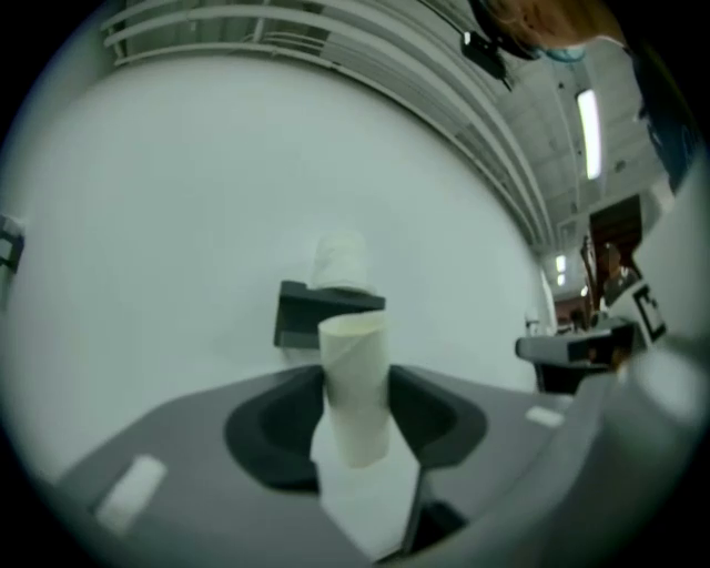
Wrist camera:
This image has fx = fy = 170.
depth reading for the point at 230,242 = 0.256 metres
Distance (the point at 267,256, the point at 374,356) = 0.276 metres
cardboard tube (x, y) = 355,382
